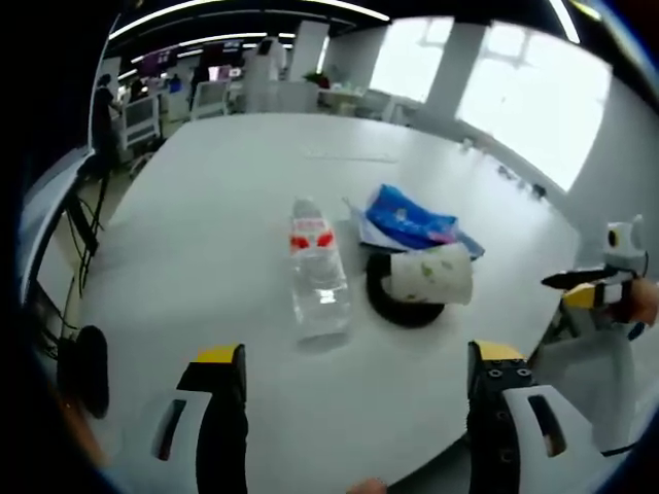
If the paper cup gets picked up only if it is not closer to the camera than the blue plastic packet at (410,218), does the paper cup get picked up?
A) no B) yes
A

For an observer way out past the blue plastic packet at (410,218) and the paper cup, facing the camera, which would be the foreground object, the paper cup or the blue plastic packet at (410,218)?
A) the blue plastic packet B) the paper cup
A

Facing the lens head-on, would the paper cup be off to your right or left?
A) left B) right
A

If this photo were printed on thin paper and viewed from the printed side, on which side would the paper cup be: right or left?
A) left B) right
B

